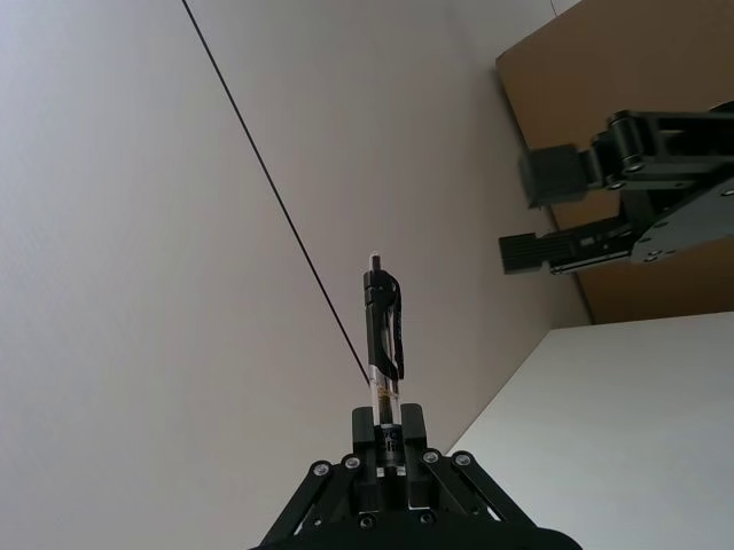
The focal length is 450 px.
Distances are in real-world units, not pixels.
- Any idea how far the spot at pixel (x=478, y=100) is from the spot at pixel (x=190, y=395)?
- ~724 mm
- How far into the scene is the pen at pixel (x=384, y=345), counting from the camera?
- ~184 mm
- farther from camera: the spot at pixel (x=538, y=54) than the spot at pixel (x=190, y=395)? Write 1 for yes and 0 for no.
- 1
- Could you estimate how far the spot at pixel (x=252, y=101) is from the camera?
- ~544 mm
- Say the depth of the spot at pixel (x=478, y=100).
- ~860 mm
